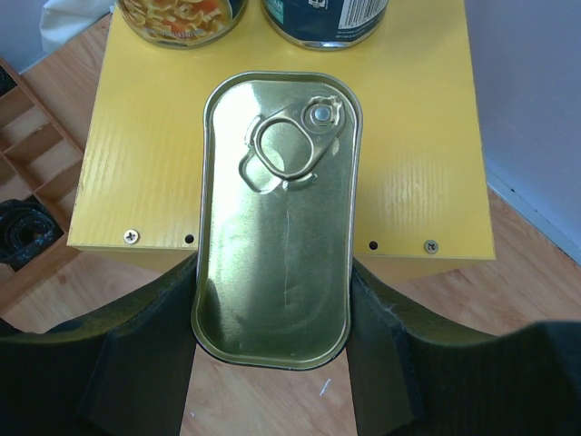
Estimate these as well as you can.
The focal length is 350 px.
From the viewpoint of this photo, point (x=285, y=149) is 11.9 cm away.
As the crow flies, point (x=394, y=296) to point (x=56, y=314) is 57.0 cm.
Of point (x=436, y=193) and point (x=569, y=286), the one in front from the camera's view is point (x=436, y=193).
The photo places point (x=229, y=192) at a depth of 12.1 cm.
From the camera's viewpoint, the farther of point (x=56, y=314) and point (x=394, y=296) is point (x=56, y=314).
